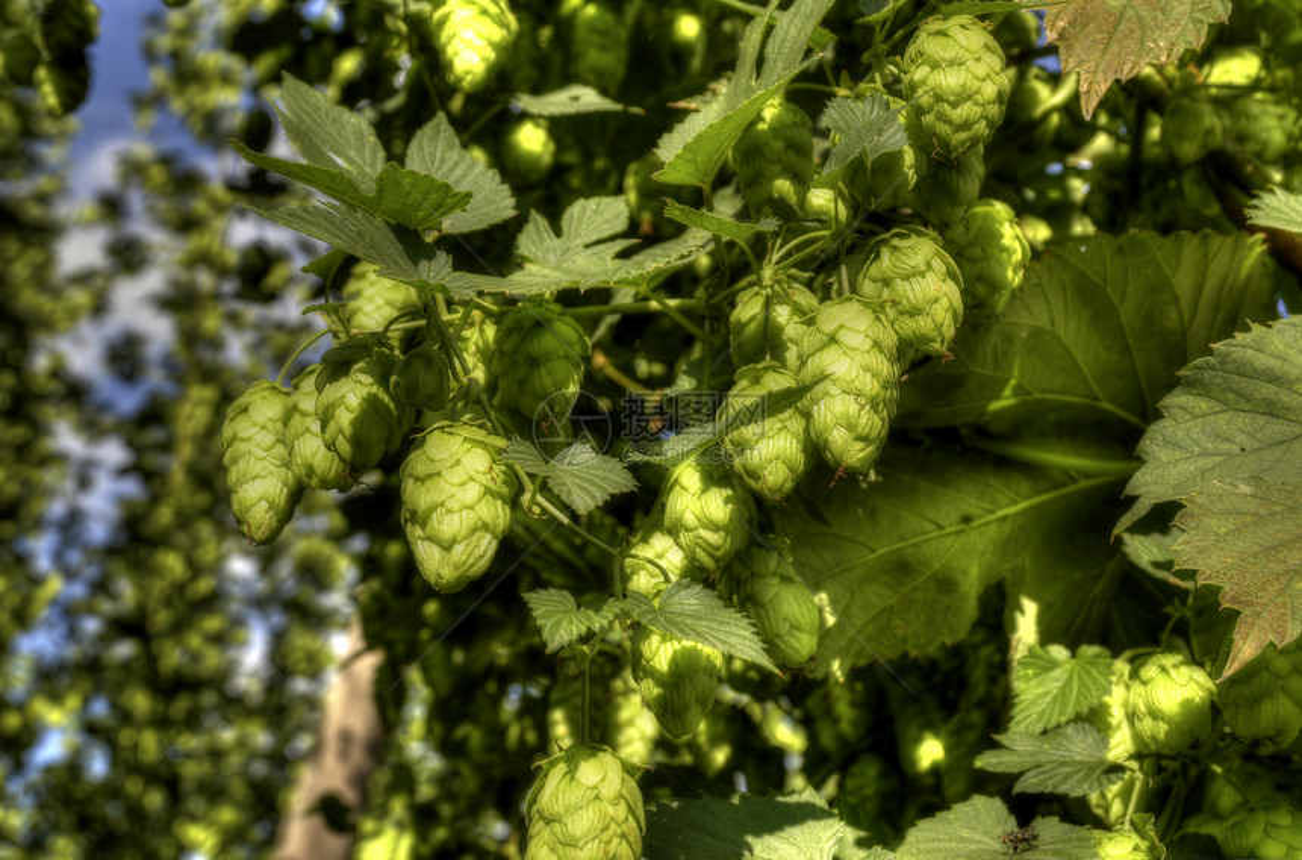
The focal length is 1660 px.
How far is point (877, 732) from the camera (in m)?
0.514
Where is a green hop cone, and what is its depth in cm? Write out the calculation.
Pixel: (850, 382)
Endpoints: (848, 296), (851, 471)
Size in the image = √((851 − 848)² + (471 − 296)²) = 175 px
Actual size ≈ 3.7 cm
Depth = focal length × actual size / size in the image = 1660 × 3.7 / 175 = 35.1 cm
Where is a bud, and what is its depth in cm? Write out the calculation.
Pixel: (259, 462)
Endpoints: (255, 383), (264, 542)
Size in the image = √((264 − 255)² + (542 − 383)²) = 159 px
Actual size ≈ 3.7 cm
Depth = focal length × actual size / size in the image = 1660 × 3.7 / 159 = 38.6 cm
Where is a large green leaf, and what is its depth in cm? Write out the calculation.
Pixel: (1093, 339)
Endpoints: (900, 424), (1266, 258)
Size in the image = √((1266 − 900)² + (424 − 258)²) = 402 px
Actual size ≈ 11.3 cm
Depth = focal length × actual size / size in the image = 1660 × 11.3 / 402 = 46.7 cm
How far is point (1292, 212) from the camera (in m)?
0.407
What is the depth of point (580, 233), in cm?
43.2
